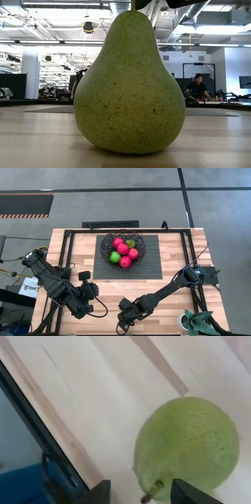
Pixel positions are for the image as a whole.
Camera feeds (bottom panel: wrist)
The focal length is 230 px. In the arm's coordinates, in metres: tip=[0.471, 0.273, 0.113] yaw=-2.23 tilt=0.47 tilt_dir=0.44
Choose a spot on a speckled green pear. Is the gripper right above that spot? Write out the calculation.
Speckled green pear: at (187, 449)
Going straight down, the gripper lands at: (153, 479)
Error right in the picture ≈ 0.015 m
Error up in the picture ≈ 0.015 m
Picture right, in the arm's axes = (cos(yaw), sin(yaw)) = (cos(-2.23), sin(-2.23)) = (-0.612, -0.790)
Picture up, in the arm's axes = (-sin(yaw), cos(yaw)) = (0.790, -0.612)
Move = error right × picture right + error up × picture up = 0.015 × (-0.612, -0.790) + 0.015 × (0.790, -0.612) = (0.003, -0.021) m
Target = tip + move = (0.471, 0.273) + (0.003, -0.021) = (0.474, 0.252) m
Distance to move = √(0.003² + (-0.021)²) = 0.021 m
Lined up (within 0.02 m)? 0.021 ≥ 0.02, so no
